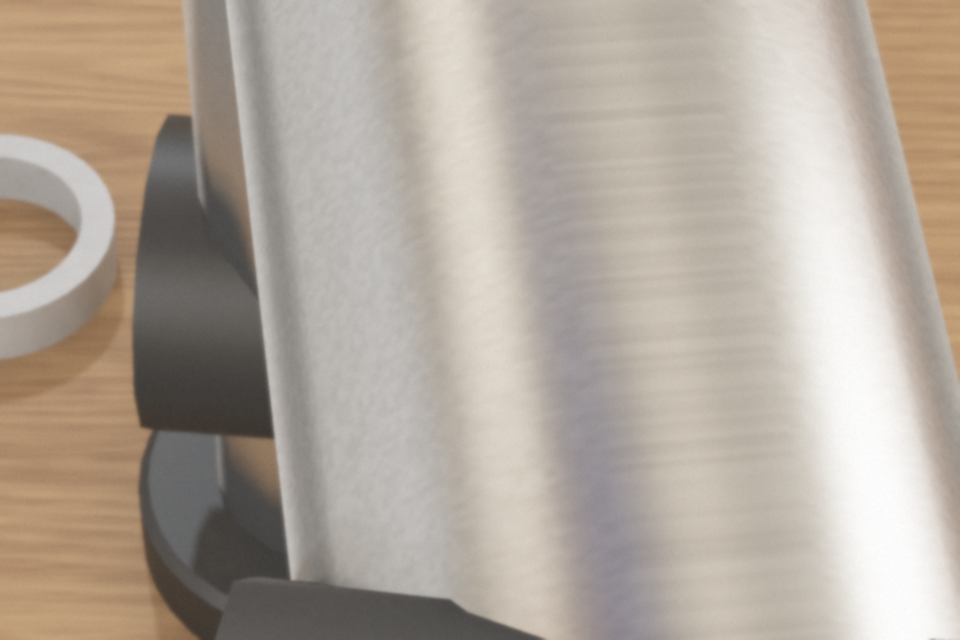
Prompt: the spot at pixel (511, 420) vs the spot at pixel (98, 103), which is further away
Response: the spot at pixel (98, 103)

Prompt: How far is the spot at pixel (460, 574) from me, looking through this camera? No need to be exact.
Response: approximately 30 centimetres

Prompt: In this picture, how far from the camera is the spot at pixel (129, 372)? No need to be exact.
Response: approximately 110 centimetres

Prompt: i need the depth for the spot at pixel (386, 36)
No need to be exact.
Response: approximately 33 centimetres

Prompt: What's the front-to-back distance from the spot at pixel (206, 431) to the spot at pixel (69, 283), relative to the camera? No need to be exact.
Response: approximately 16 centimetres

Prompt: Distance, the spot at pixel (206, 431) to the spot at pixel (511, 420)? No need to be exact.
Response: approximately 64 centimetres

